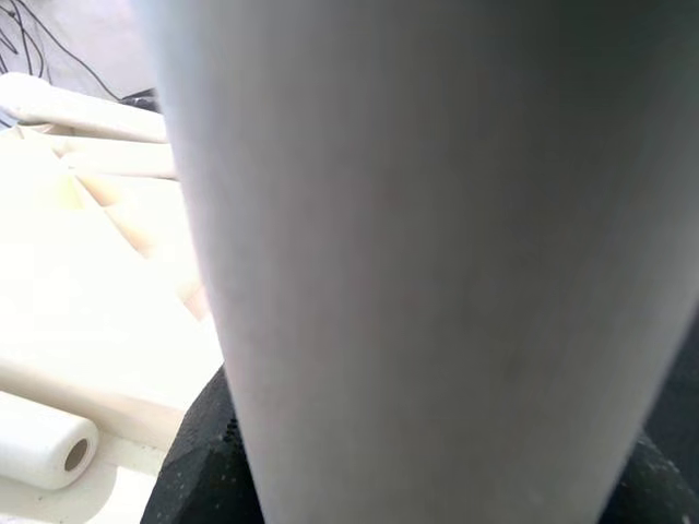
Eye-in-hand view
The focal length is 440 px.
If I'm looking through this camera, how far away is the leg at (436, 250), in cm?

4.4 cm, roughly.

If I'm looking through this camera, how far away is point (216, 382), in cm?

7.0 cm, roughly.

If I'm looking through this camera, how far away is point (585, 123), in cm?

3.9 cm, roughly.

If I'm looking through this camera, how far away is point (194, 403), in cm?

6.8 cm, roughly.

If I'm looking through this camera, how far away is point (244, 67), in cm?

4.3 cm, roughly.

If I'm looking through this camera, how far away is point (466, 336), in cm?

4.7 cm, roughly.

